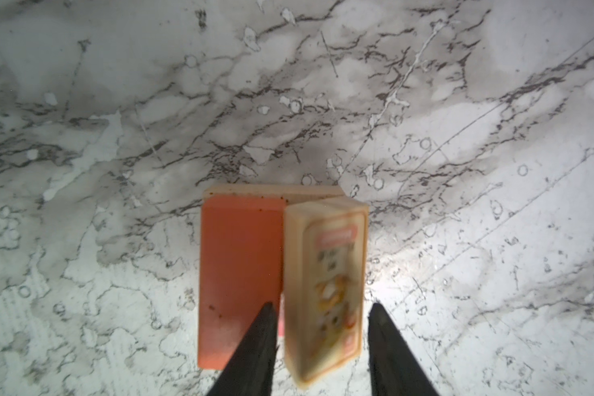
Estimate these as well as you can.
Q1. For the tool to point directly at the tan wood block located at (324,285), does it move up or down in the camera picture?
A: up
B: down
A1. A

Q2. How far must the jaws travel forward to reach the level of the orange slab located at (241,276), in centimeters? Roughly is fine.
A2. 1cm

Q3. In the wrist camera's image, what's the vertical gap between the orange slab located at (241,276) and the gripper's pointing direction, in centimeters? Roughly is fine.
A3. 1cm up

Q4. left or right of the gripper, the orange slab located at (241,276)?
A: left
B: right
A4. A

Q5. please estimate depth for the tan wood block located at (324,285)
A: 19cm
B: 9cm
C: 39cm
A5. B

